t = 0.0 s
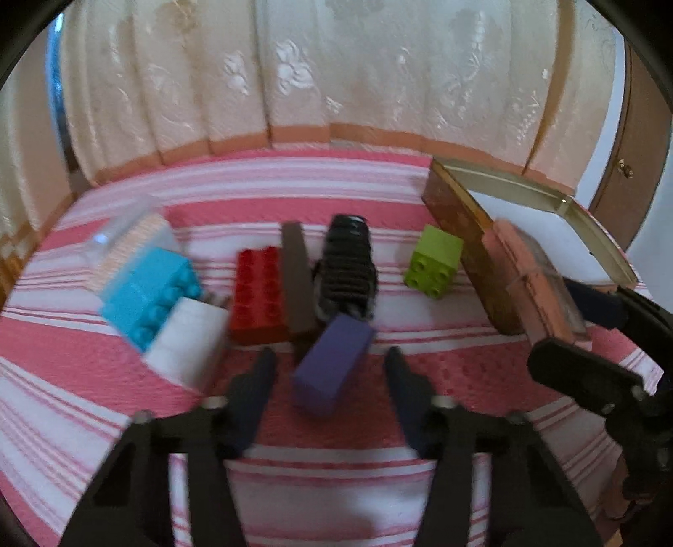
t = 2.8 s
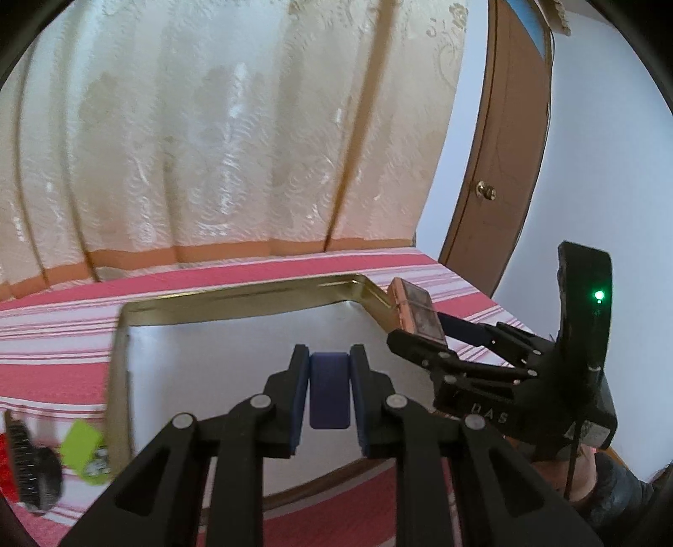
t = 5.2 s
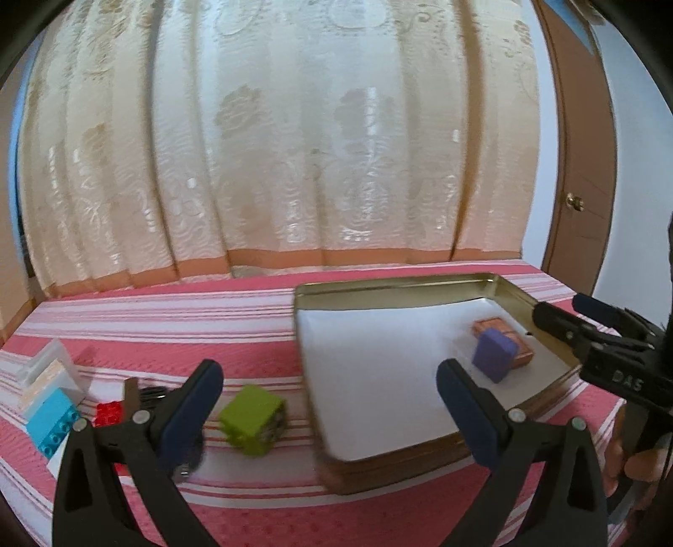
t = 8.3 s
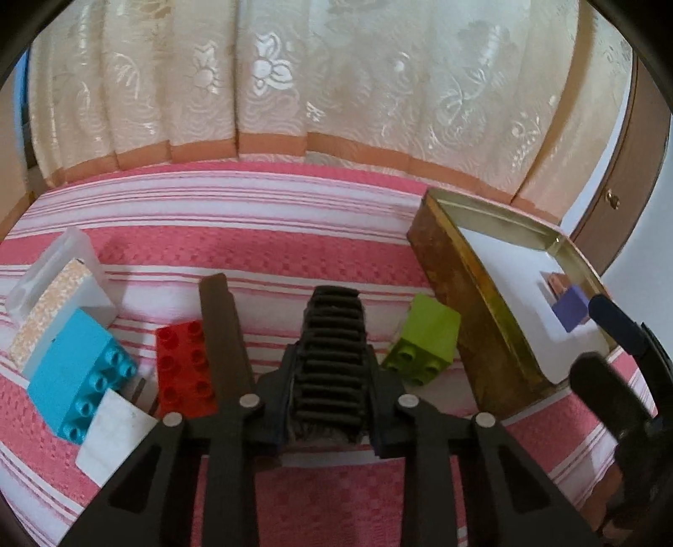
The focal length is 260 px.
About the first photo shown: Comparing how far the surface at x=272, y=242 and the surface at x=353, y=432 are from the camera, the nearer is the surface at x=353, y=432.
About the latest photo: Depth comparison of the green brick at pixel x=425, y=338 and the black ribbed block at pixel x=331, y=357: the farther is the green brick.
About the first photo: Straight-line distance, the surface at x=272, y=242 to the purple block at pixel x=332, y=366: 13.4 cm.
